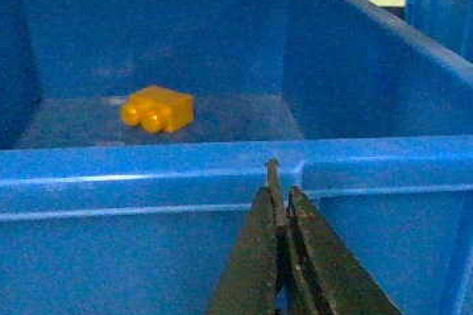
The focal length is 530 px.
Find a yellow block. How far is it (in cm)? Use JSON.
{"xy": [160, 110], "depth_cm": 57.0}
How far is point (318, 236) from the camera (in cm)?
8.3
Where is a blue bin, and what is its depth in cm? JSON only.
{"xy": [1, 239], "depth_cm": 18.3}
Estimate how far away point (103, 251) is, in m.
0.188
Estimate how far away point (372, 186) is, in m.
0.188
